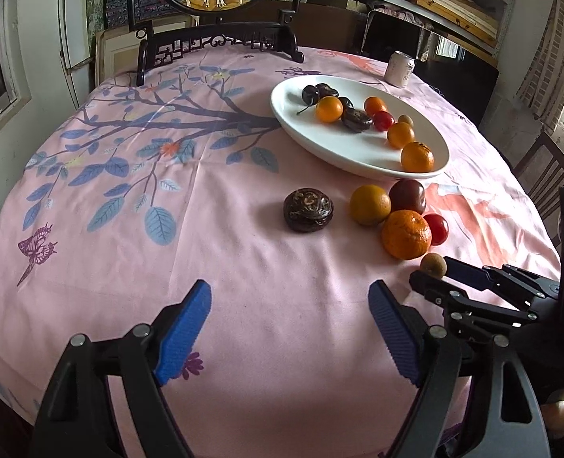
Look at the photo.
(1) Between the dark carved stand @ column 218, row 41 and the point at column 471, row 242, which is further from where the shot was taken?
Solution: the dark carved stand @ column 218, row 41
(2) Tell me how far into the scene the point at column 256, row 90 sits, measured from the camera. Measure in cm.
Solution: ~34.7 cm
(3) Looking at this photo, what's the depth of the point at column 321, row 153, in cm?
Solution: ~22.4 cm
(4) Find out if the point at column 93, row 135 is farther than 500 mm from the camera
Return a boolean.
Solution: false
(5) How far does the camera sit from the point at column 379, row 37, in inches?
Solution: ~77.4 in
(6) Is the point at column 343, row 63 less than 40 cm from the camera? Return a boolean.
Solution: false
